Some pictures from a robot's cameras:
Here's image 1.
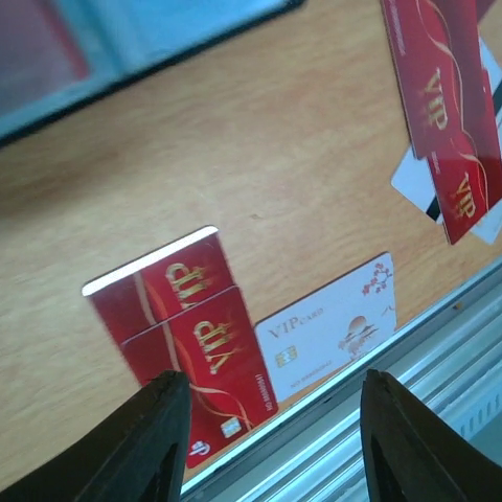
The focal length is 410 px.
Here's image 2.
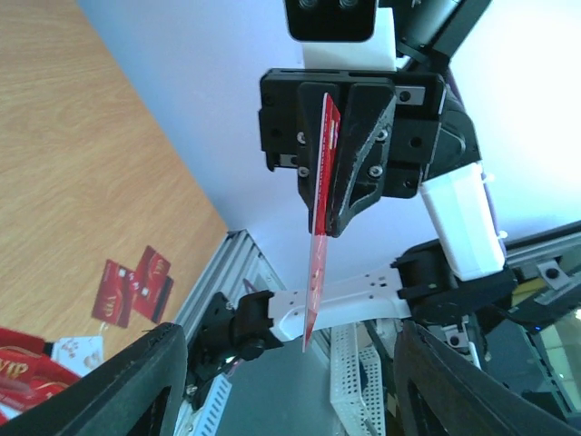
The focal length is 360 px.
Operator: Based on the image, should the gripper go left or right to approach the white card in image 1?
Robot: right
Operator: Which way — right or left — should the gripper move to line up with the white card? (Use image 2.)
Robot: left
